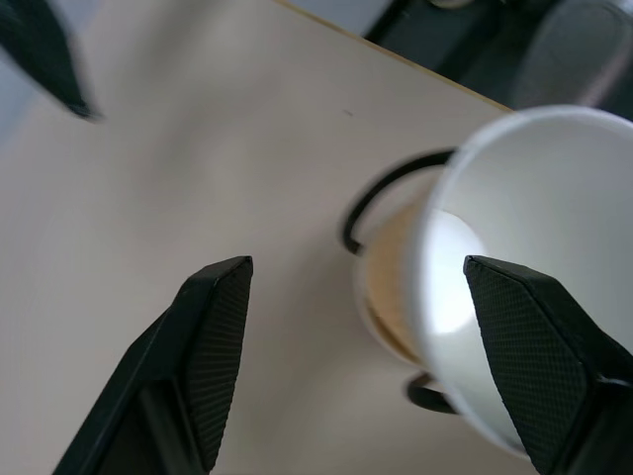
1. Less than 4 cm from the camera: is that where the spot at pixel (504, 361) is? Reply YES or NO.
NO
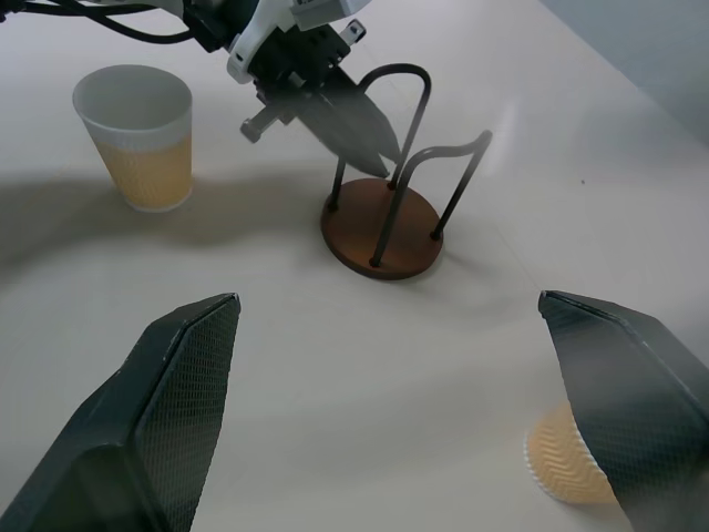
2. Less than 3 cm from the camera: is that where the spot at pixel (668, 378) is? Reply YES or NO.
NO
